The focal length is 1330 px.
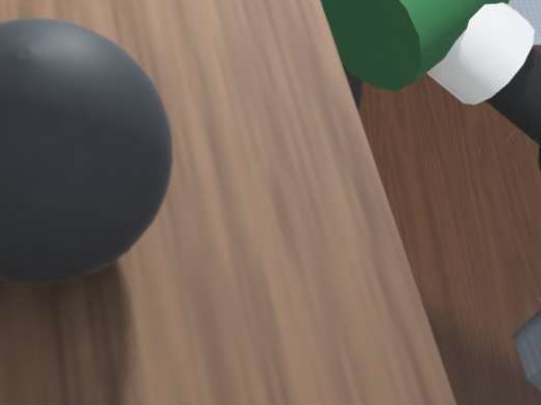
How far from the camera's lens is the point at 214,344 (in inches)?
11.40

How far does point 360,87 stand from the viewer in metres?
1.28

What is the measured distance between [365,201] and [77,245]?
0.258 feet

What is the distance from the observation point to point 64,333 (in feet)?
0.95

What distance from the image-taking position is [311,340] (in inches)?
11.44

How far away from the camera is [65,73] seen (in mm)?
264

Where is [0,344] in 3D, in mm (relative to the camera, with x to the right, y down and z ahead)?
(-58, 31, 288)

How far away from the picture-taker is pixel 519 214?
1.22 m

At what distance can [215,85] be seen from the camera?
1.120 feet

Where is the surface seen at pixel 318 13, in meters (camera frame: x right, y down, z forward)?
(0.013, -0.051, 0.361)

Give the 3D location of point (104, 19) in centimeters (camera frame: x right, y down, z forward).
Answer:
(-4.4, -4.9, 35.7)

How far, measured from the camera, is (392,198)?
1228 millimetres

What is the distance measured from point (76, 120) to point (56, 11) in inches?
4.14

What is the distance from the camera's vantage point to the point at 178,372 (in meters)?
0.28
